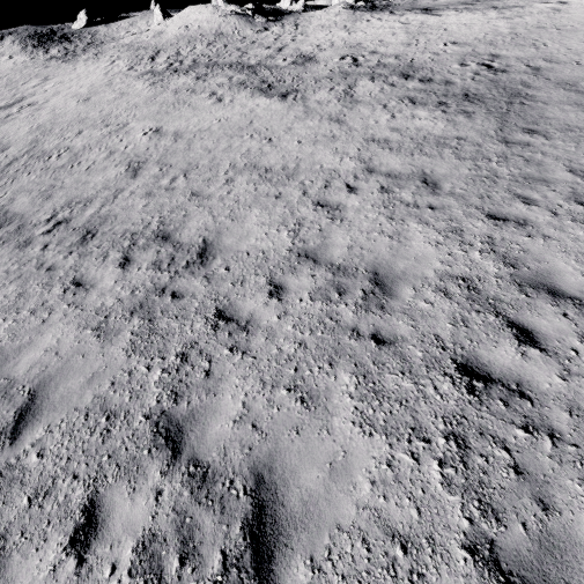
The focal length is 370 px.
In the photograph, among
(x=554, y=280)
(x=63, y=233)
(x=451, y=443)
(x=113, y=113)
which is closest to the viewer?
(x=451, y=443)

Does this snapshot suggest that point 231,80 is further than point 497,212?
Yes

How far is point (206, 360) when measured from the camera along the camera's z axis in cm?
597

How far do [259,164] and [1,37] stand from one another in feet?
228

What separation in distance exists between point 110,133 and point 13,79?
103 feet

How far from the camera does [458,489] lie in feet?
12.4

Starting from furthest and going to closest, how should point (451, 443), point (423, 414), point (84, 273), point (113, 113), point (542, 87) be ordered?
1. point (113, 113)
2. point (542, 87)
3. point (84, 273)
4. point (423, 414)
5. point (451, 443)

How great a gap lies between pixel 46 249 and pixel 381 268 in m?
8.92

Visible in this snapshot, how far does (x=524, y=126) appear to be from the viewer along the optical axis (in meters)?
10.3

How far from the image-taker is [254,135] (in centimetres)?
1406

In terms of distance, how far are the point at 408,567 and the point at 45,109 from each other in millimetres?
31760

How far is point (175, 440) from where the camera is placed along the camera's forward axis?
500 cm

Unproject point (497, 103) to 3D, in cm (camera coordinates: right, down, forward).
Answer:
(727, -665, 1200)

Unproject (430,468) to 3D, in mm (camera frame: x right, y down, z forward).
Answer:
(1493, 1870, 3987)

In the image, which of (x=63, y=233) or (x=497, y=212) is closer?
(x=497, y=212)

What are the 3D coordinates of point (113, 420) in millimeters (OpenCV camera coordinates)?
(-2406, 1728, 5452)

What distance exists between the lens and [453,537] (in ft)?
11.5

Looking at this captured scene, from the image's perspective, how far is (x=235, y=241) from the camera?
8.71 metres

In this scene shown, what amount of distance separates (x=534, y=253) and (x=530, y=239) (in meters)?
0.45

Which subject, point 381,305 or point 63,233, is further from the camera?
point 63,233

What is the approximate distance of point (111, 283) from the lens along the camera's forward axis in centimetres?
830

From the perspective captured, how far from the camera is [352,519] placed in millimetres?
3813

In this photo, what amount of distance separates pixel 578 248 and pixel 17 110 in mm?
34449
